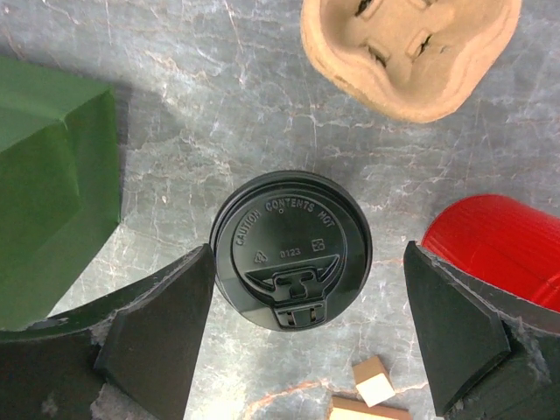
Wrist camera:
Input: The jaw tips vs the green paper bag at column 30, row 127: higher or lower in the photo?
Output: lower
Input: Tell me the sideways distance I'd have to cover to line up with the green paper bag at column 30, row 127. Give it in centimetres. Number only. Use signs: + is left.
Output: 12.5
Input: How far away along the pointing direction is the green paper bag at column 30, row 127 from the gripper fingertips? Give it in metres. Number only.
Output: 0.053
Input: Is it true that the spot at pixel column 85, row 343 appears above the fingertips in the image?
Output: no
